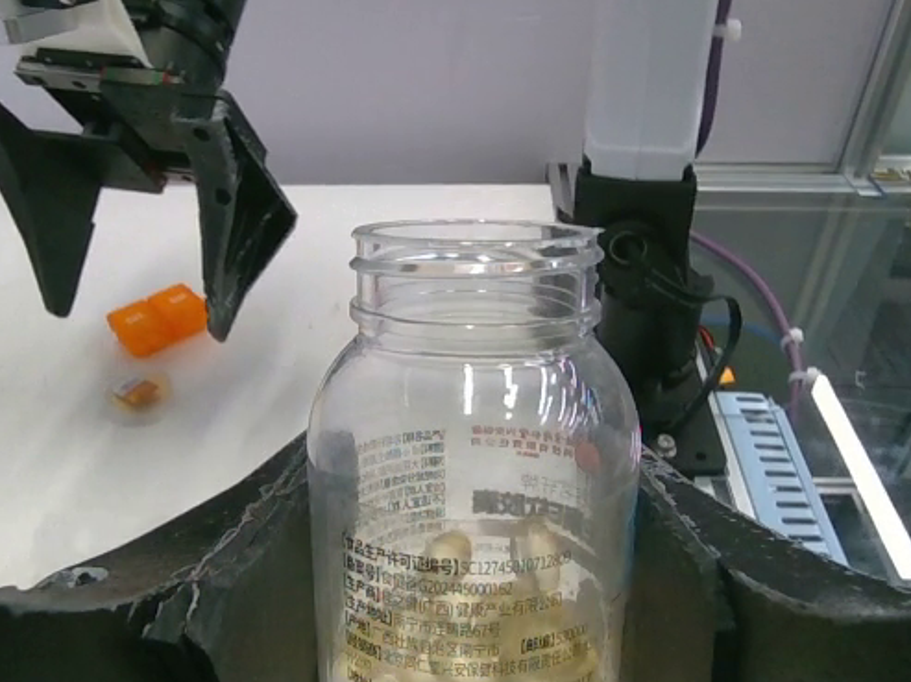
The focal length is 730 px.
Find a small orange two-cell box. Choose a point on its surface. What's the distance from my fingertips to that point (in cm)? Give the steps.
Where the fingertips would meet: at (474, 446), depth ≈ 14.9 cm
Small orange two-cell box: at (150, 324), depth ≈ 48.8 cm
Ahead = object depth - fingertip depth = 48.8 - 14.9 = 33.9 cm
Right of the fingertips ≈ -21.8 cm
Down from the fingertips ≈ -4.1 cm
Straight-line distance = √(ahead² + right² + down²) = √(33.9² + (-21.8)² + (-4.1)²) = 40.5 cm
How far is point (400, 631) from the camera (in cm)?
9.5
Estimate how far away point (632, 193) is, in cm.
37.1
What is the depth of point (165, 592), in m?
0.07
